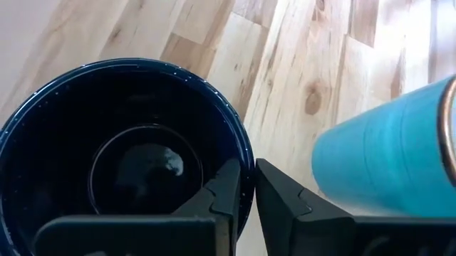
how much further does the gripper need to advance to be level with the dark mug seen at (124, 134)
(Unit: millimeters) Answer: Approximately 35 millimeters.
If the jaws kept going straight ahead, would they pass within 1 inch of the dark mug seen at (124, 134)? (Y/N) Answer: N
